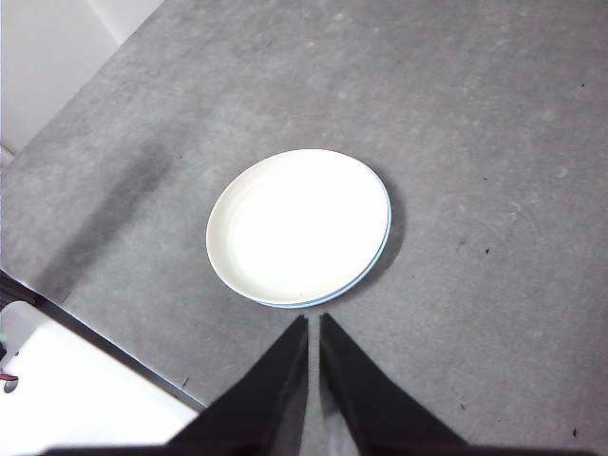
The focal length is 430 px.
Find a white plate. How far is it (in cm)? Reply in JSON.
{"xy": [299, 225], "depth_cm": 49.0}
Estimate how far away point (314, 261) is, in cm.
46.0
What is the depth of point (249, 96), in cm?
64.5
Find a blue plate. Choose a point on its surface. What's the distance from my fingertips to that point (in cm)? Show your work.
Where the fingertips would meet: pixel (315, 329), depth ~ 12.3 cm
Blue plate: pixel (377, 256), depth ~ 43.5 cm
Forward = object depth - fingertip depth = 43.5 - 12.3 = 31.2 cm
Right of the fingertips ~ 6.6 cm
Down from the fingertips ~ 0.1 cm
Straight-line distance = sqrt(forward**2 + right**2 + down**2) = sqrt(31.2**2 + 6.6**2 + 0.1**2) = 31.9 cm
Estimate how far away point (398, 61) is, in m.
0.594
